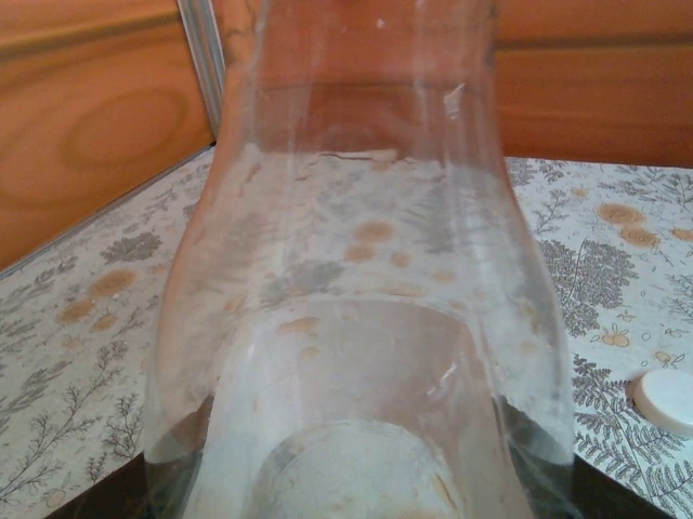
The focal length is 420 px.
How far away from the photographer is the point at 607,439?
0.742ft

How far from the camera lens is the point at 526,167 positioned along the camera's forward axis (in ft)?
1.668

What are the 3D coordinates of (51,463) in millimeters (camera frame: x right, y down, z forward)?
(-173, 120, 244)

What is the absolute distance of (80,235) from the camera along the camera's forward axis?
1.537 ft

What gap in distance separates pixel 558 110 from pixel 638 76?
0.088 metres

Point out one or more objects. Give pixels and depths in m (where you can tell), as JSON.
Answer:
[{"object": "white cap", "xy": [665, 401], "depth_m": 0.231}, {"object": "dark shapes", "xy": [87, 503]}, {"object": "bottle", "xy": [357, 324]}]

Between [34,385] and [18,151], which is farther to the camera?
[18,151]

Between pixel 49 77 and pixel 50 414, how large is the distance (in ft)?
1.305

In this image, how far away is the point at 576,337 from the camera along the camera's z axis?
28.6 cm

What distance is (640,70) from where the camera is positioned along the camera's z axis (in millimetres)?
480

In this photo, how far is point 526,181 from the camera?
479mm

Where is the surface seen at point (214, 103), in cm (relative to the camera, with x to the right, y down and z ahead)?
(-22.1, -25.9, 70.2)

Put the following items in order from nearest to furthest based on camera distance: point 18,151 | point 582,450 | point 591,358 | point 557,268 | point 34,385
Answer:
point 582,450
point 591,358
point 34,385
point 557,268
point 18,151

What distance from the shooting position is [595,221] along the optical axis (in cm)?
40.0

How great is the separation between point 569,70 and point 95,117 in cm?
59.1

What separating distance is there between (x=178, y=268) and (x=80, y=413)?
0.147 metres

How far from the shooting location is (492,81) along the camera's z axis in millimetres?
539

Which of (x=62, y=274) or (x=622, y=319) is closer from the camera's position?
(x=622, y=319)
